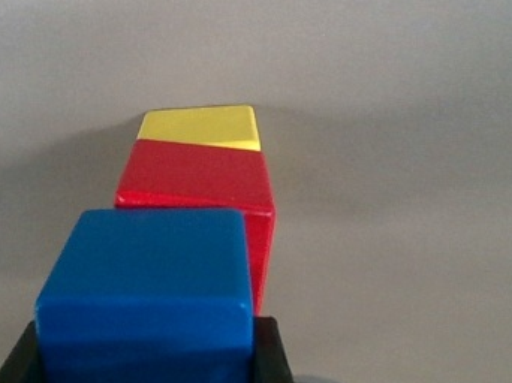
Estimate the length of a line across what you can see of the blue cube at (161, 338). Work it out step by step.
Physical size ≈ 4.9 cm
Edges: (39, 338), (252, 338)
Size in the image = 252 - 39 = 213 px
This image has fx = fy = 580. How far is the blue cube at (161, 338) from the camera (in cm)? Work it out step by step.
Depth = focal length * physical size / size in the image = 580 * 4.9 / 213 = 13.3 cm
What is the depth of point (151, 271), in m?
0.139
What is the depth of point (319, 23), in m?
0.251
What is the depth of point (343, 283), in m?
0.295
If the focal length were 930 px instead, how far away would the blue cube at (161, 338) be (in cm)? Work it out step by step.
Depth = focal length * physical size / size in the image = 930 * 4.9 / 213 = 21.4 cm
